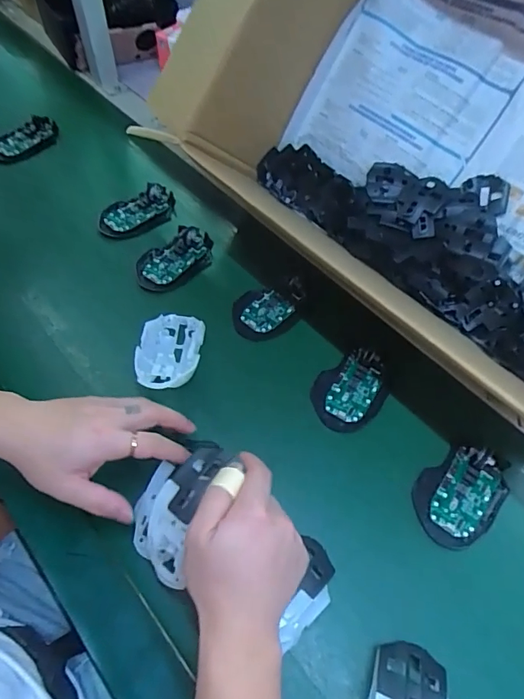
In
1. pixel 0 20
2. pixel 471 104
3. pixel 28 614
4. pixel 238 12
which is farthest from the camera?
pixel 0 20

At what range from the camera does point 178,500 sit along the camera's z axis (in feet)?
1.27

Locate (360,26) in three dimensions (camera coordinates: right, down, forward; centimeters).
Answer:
(12.4, -40.8, 59.9)

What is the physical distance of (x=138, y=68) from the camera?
0.93 metres

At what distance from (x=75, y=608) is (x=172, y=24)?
0.92 metres

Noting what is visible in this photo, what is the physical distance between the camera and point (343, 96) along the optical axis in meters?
0.62

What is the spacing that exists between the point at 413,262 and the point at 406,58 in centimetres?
25.7

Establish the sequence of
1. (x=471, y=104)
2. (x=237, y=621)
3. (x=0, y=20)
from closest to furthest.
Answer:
1. (x=237, y=621)
2. (x=471, y=104)
3. (x=0, y=20)

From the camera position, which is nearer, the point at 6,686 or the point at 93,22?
the point at 6,686

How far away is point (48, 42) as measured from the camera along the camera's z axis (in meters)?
0.96

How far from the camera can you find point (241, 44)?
0.83 meters

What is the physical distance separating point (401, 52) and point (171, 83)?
0.53m

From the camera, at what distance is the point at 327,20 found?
706 mm

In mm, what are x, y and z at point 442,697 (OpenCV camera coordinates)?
(139, 269, 366)

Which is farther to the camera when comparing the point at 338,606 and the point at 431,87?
the point at 431,87

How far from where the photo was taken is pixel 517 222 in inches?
21.60

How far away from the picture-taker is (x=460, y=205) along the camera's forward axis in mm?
574

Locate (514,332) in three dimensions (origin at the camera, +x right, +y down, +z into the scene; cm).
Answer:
(27.2, -1.8, 51.0)

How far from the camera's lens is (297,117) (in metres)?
0.66

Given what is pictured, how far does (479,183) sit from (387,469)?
36.4cm

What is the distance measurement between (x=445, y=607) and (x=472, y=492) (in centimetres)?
11.0

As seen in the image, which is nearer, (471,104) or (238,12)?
(471,104)

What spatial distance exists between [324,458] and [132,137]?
2.040 ft
